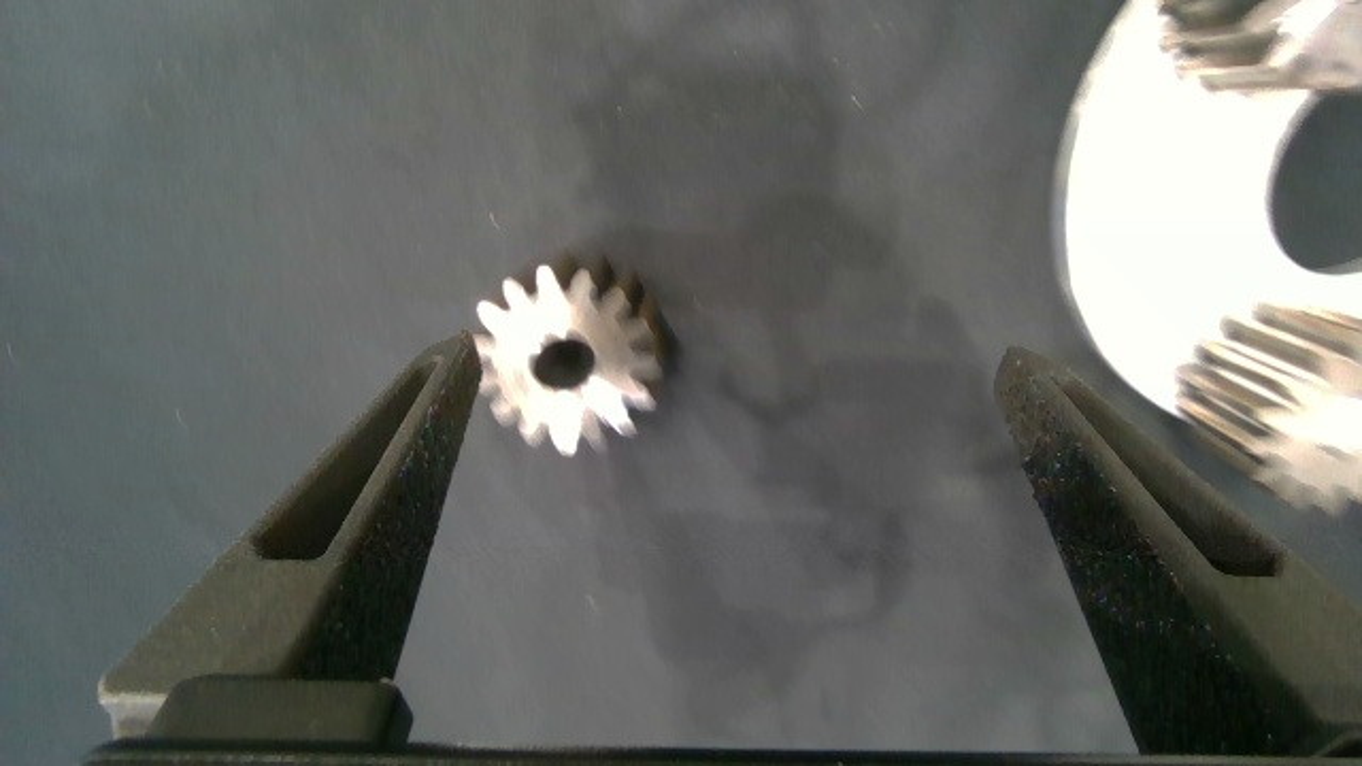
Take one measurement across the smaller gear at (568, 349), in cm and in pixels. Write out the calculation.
Real size ≈ 4.9 cm
Endpoints: (568, 260), (568, 454)
Apparent size = 454 − 260 = 194 px
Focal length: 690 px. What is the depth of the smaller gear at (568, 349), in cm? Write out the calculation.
Depth = focal length × real size ÷ apparent size = 690 × 4.9 ÷ 194 = 17.4 cm
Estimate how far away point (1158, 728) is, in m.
0.081
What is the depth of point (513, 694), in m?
0.225
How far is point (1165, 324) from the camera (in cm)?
17.1
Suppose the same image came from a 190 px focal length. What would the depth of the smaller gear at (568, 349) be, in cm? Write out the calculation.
Depth = focal length × real size ÷ apparent size = 190 × 4.9 ÷ 194 = 4.8 cm
